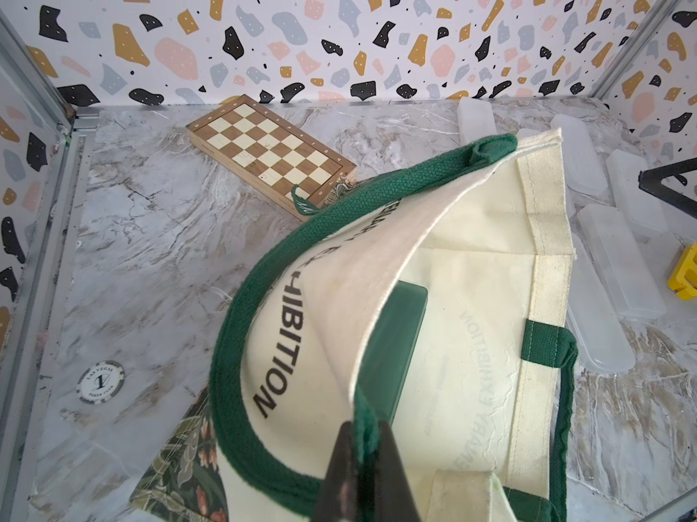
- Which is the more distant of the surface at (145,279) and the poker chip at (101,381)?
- The farther one is the surface at (145,279).
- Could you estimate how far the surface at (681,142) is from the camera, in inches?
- It's roughly 25 in from the lens.
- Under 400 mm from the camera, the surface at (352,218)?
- yes
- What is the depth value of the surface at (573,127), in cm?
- About 66 cm from the camera.
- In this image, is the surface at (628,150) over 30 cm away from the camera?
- yes
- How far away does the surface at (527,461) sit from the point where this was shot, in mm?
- Maybe 250 mm.
